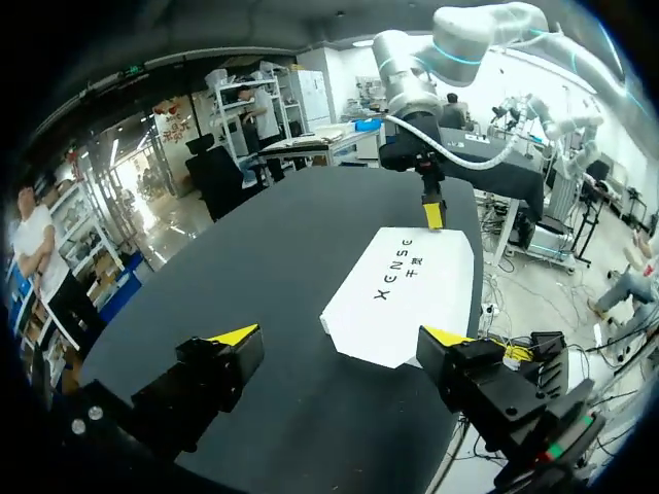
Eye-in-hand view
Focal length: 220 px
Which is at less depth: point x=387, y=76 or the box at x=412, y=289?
The box at x=412, y=289.

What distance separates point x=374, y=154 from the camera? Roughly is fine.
Around 333 cm.

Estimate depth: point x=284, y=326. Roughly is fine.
Around 29 cm.

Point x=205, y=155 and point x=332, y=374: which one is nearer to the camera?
Point x=332, y=374.

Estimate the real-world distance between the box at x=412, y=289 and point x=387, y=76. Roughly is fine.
Around 36 cm.

